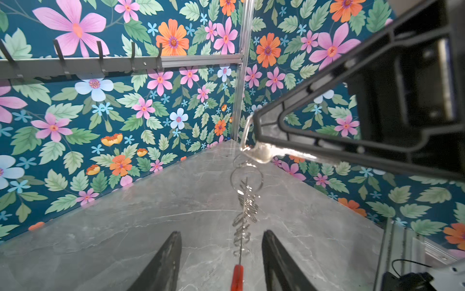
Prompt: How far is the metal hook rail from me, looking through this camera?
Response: about 41.3 cm

